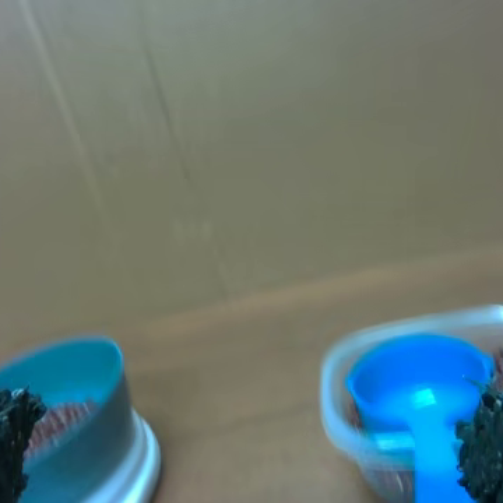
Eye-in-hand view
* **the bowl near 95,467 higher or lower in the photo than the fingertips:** lower
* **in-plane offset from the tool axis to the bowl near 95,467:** left: 111 millimetres; down: 197 millimetres
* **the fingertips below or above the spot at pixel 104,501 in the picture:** above
